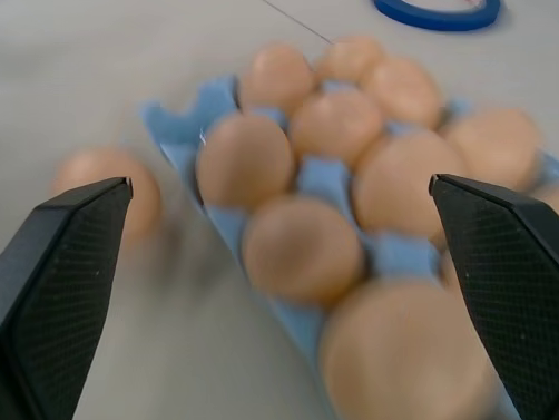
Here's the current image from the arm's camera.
(1) Test: the egg at column 303, row 255 width greater than 0.8 inches?
Solution: yes
(2) depth from camera for the egg at column 303, row 255
Roughly is fine. Say it as you would aloud.
Solution: six inches
